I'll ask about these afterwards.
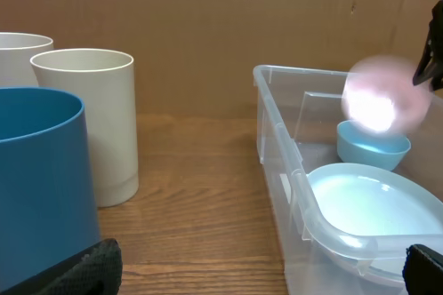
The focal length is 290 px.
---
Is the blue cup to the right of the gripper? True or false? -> True.
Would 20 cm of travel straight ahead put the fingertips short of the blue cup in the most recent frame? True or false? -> True.
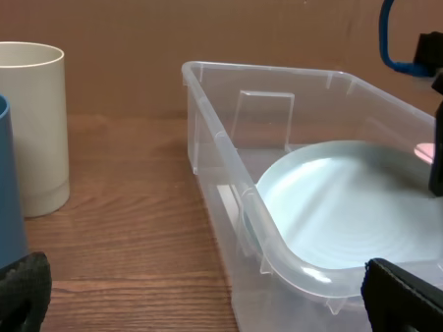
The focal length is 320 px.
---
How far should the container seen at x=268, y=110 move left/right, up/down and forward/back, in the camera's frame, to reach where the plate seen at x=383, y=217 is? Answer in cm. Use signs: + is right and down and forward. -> [7, 13, -21]
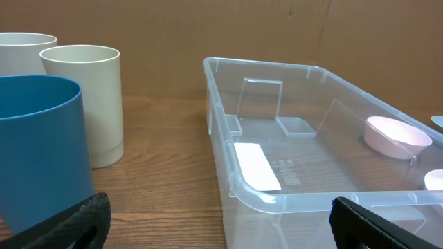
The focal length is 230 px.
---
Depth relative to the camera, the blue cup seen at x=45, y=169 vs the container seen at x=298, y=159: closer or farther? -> closer
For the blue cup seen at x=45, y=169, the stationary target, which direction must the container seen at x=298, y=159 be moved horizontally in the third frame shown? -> left
